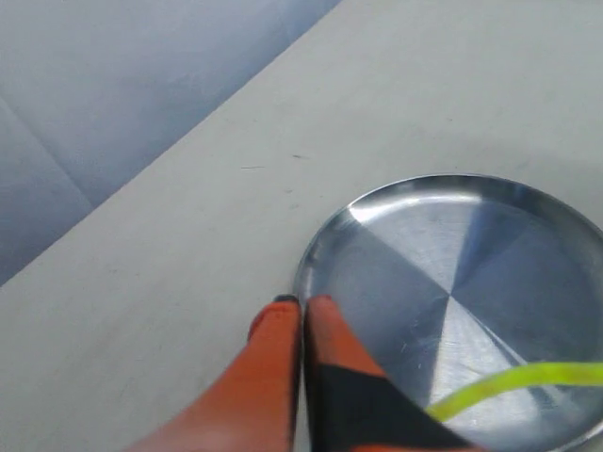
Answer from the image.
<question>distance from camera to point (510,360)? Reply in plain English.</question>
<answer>The distance between the lens and point (510,360) is 13.8 inches.</answer>
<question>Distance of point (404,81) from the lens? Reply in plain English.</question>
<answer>The camera sees point (404,81) at a depth of 24.9 inches.</answer>
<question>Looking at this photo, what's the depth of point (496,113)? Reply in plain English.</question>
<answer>Point (496,113) lies at roughly 21.5 inches from the camera.</answer>
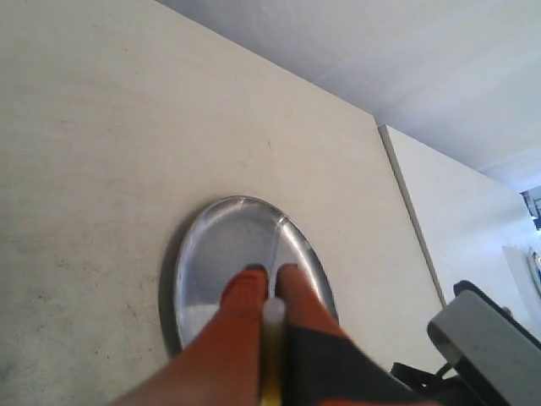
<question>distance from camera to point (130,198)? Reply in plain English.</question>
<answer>The distance between the lens and point (130,198) is 16.7 inches.</answer>
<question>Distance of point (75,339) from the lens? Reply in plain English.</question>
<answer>The camera sees point (75,339) at a depth of 13.1 inches.</answer>
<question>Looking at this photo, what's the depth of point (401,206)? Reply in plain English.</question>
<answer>Point (401,206) lies at roughly 37.4 inches from the camera.</answer>
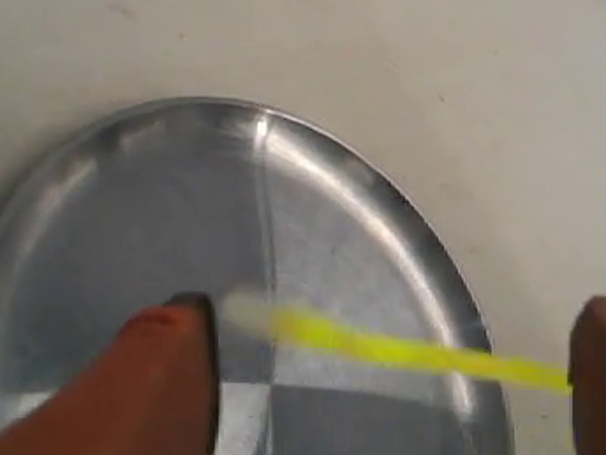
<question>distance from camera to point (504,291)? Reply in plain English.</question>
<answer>The distance between the lens and point (504,291) is 20.3 inches.</answer>
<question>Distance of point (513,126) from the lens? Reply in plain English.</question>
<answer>The camera sees point (513,126) at a depth of 23.4 inches.</answer>
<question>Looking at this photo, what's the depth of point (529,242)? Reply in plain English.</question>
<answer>Point (529,242) lies at roughly 21.6 inches from the camera.</answer>
